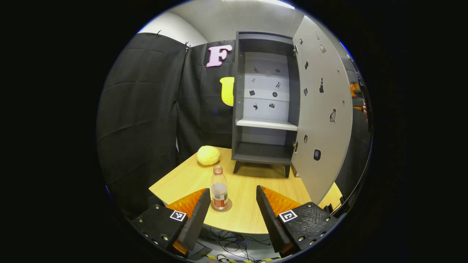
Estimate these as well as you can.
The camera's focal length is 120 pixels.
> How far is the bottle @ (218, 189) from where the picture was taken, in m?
About 0.374m
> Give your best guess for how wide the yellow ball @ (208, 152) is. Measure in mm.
About 157mm
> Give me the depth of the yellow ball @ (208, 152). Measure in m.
About 0.759m
